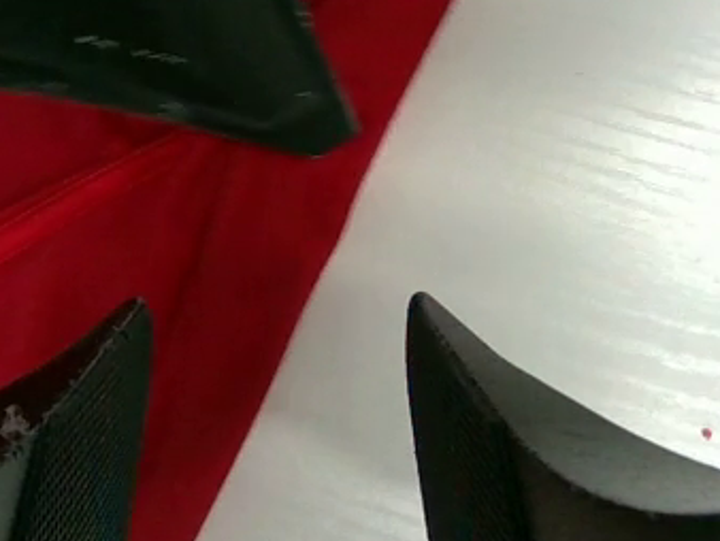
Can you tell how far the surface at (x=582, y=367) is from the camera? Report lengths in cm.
18.5 cm.

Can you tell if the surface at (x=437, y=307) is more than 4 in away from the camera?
Yep.

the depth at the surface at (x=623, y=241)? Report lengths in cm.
18.2 cm.

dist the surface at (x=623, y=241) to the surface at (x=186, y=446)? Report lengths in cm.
11.2 cm.

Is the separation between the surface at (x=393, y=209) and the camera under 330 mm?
Yep.

